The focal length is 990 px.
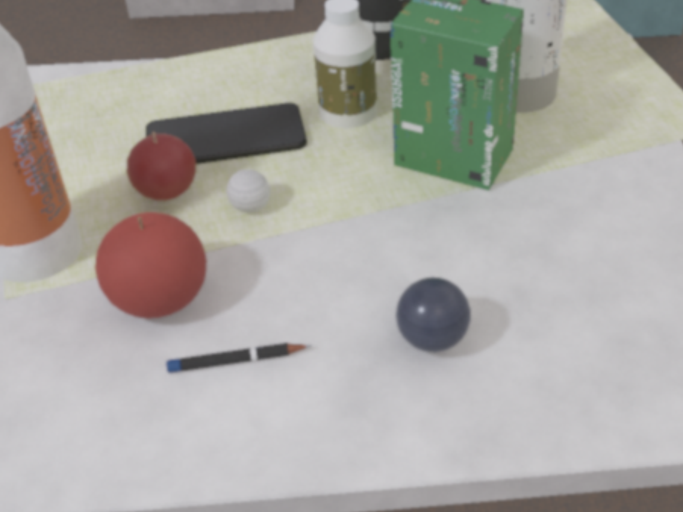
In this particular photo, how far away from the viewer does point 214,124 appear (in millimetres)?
963

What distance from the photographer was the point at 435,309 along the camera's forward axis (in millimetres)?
712

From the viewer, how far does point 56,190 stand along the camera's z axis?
0.801m

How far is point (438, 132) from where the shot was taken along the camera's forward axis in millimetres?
864

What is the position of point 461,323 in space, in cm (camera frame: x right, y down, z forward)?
(8.8, 4.9, 71.9)

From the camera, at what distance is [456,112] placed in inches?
33.10

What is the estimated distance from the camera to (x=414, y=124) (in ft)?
2.860

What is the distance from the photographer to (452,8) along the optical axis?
2.710 ft

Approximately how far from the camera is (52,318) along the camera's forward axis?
2.623ft

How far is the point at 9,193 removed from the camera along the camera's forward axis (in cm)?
76.8

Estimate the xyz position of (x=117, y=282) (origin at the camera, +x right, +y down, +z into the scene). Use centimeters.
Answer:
(-16.4, 1.9, 74.6)

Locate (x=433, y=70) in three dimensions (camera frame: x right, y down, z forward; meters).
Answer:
(0.077, -0.155, 0.823)
